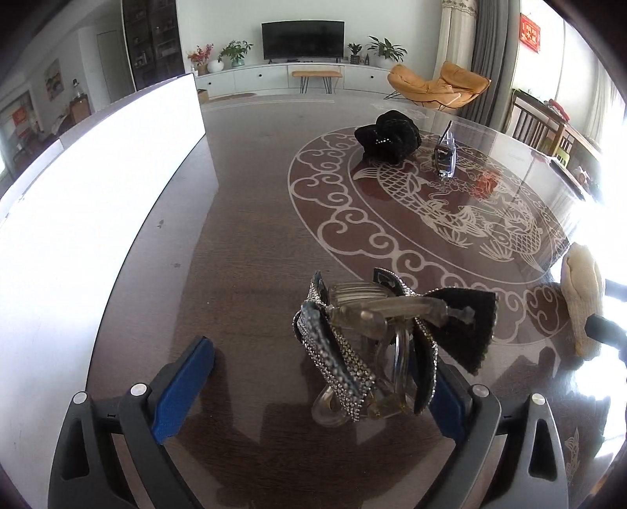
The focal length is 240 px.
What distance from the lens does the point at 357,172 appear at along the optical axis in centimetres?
20.0

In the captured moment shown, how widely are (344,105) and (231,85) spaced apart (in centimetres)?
263.0

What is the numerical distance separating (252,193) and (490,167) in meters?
0.310

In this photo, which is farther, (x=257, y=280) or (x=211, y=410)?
(x=257, y=280)

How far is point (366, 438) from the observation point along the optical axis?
8.5 cm

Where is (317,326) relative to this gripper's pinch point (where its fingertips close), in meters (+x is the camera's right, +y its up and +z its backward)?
(0.003, 0.019, 0.058)

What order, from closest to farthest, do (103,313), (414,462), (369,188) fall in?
(414,462), (103,313), (369,188)

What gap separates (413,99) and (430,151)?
1812 mm

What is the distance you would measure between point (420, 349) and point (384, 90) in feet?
9.554

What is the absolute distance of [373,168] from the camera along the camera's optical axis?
0.205 meters

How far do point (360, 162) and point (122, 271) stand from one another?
22.7cm

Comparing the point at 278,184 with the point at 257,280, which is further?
the point at 278,184

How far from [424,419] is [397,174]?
200 millimetres

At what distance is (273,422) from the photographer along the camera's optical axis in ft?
0.297

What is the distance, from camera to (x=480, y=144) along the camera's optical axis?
0.289 m

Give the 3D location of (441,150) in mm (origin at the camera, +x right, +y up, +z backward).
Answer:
(141, 130, -202)

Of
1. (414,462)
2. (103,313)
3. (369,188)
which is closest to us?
(414,462)

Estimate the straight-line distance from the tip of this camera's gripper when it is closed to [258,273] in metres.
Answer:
0.045

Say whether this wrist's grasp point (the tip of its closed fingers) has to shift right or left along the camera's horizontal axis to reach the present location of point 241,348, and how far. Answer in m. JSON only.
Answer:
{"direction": "left", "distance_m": 0.032}

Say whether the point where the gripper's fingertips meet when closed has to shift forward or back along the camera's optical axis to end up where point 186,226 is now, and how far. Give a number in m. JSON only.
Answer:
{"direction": "forward", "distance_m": 0.031}

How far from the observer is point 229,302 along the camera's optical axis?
126mm

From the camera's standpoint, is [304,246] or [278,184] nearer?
[304,246]

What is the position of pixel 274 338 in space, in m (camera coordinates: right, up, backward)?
(-0.016, -0.032, -0.114)

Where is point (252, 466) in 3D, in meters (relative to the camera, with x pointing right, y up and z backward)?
(-0.024, -0.083, -0.078)

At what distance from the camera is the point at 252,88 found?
6.709 ft

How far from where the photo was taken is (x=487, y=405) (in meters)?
0.054

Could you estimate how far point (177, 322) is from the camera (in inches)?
4.63
